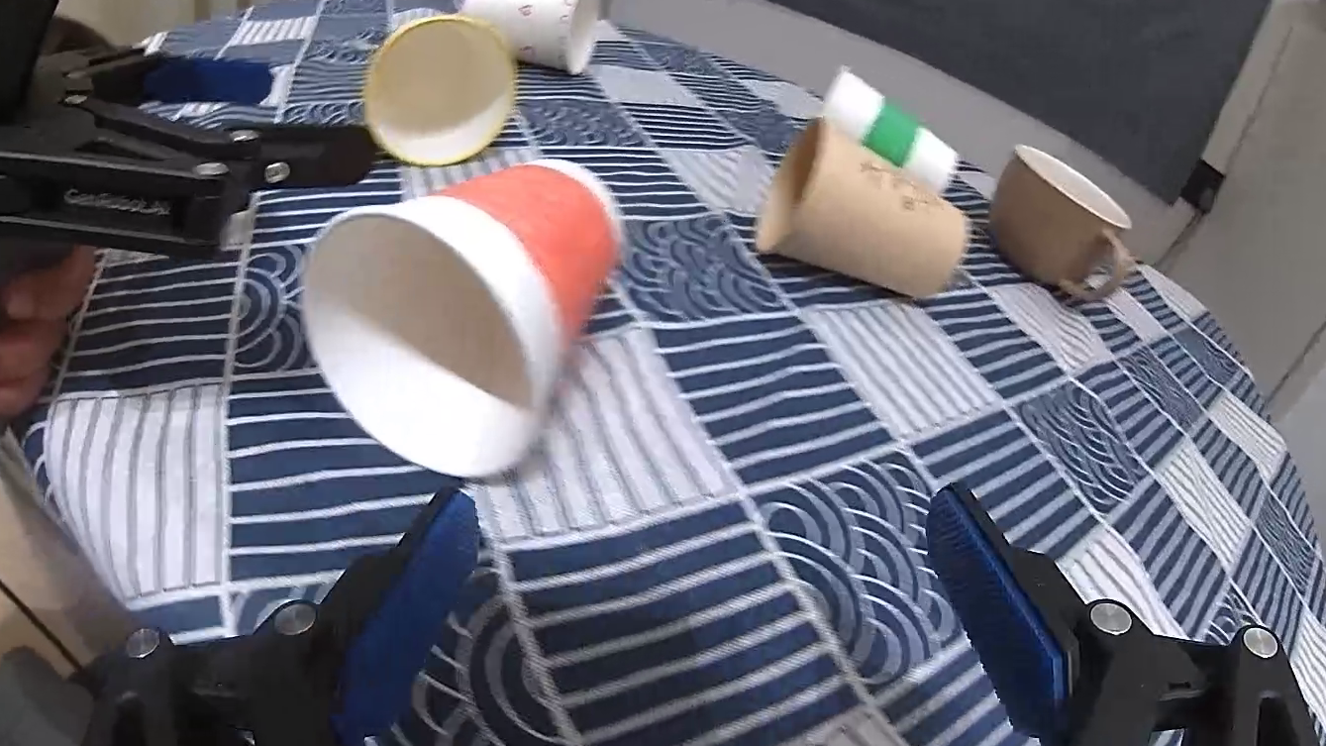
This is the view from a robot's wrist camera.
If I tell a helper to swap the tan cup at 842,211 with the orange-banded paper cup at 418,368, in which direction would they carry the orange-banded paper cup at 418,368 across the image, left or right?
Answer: Right.
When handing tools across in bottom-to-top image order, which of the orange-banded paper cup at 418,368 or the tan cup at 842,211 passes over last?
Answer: The tan cup.
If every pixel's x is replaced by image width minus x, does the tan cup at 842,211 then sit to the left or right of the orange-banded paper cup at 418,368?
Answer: Left.
